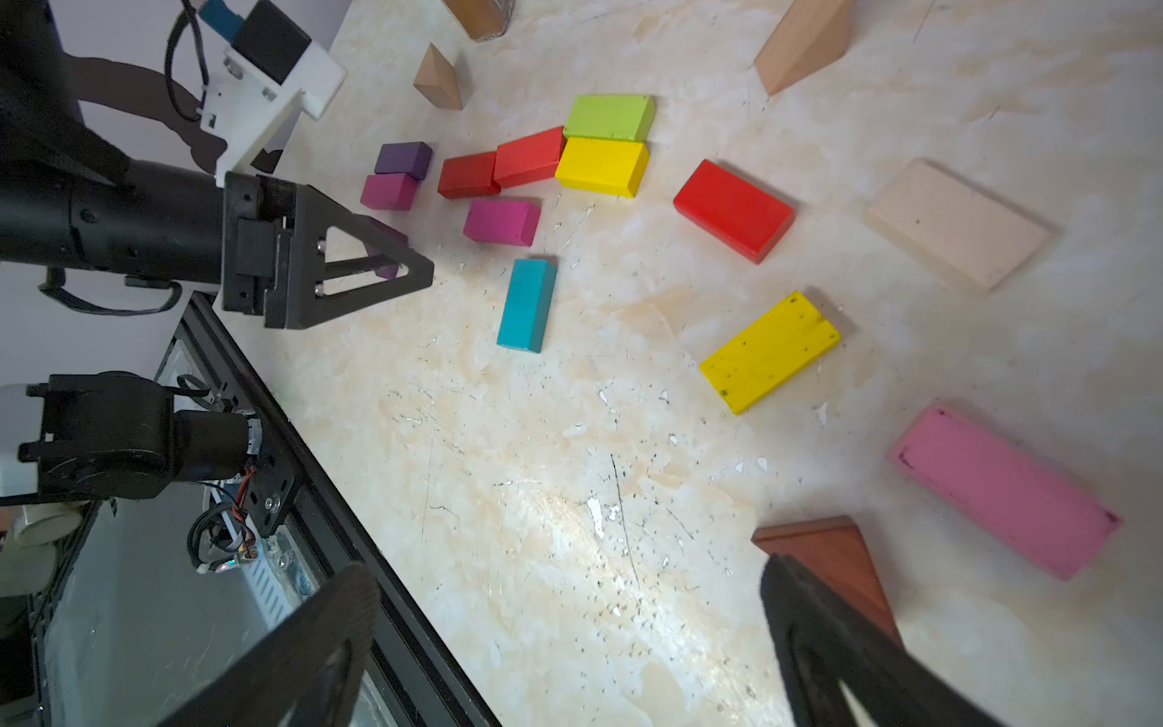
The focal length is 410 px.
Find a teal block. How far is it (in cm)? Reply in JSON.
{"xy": [535, 274], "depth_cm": 29.0}
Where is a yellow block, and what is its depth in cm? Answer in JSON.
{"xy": [789, 337], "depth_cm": 20.5}
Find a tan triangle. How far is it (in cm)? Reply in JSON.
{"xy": [805, 43], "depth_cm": 22.4}
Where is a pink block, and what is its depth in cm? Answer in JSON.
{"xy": [1007, 491], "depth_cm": 15.8}
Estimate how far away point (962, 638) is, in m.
0.167
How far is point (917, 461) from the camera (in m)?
0.173
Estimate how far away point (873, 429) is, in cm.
19.4
